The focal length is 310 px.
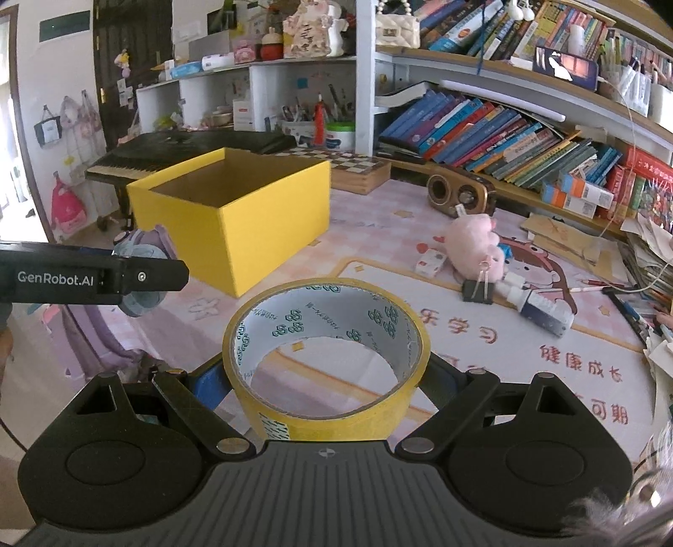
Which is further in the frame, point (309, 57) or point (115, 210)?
point (115, 210)

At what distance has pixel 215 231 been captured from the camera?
1.054ft

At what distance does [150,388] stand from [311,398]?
0.681 ft

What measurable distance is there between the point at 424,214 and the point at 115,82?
233.4cm

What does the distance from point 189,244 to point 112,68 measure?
2277mm

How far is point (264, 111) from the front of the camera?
37.02 inches

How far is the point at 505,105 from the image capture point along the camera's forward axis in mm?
565

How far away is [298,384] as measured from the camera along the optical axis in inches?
10.93

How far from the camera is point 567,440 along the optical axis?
1.80 inches

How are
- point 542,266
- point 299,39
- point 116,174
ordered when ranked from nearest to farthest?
point 542,266
point 299,39
point 116,174

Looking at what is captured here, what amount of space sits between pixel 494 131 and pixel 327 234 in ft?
1.654

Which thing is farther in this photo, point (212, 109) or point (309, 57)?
point (212, 109)

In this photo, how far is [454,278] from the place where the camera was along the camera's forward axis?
408 millimetres

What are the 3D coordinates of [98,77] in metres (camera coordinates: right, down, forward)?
(-1.774, -1.595, 1.592)

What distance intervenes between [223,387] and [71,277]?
7.4 centimetres

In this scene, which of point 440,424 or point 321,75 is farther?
point 321,75

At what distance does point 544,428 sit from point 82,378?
4.115 ft

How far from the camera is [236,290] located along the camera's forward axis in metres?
0.364

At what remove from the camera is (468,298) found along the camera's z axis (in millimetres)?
365

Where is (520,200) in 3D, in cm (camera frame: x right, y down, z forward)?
(45.4, -18.4, 60.8)

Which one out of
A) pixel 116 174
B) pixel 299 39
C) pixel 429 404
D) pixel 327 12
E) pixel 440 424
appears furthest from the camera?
pixel 116 174

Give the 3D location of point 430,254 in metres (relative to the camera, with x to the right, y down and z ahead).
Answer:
(0.151, -0.036, 0.428)

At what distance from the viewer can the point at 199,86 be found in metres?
1.052
